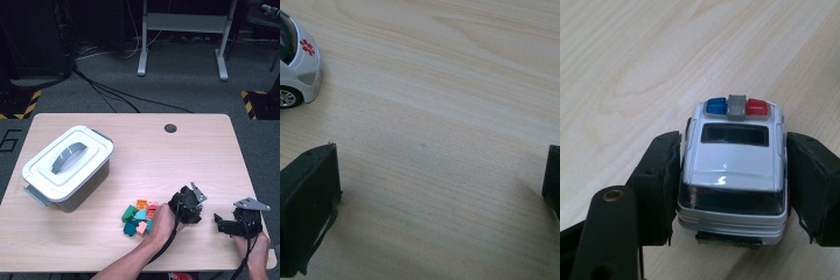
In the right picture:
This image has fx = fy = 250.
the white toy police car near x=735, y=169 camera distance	73 mm
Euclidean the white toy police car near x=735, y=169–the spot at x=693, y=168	13 mm
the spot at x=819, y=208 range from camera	69 mm
